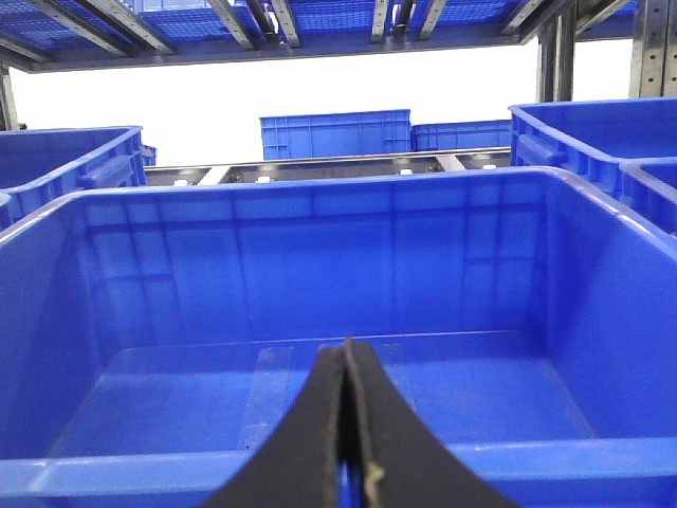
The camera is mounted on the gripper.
Say the depth of pixel [269, 294]. Give it in mm. No need to be exact. Don't use digits.
Four hundred eighty-eight millimetres
depth of pixel [424, 126]
Give it in mm. No need to be exact. Don't use digits.
One thousand eight hundred sixty-five millimetres
depth of pixel [345, 431]
Give it in mm. No need to be exact. Don't use digits.
Ninety-four millimetres
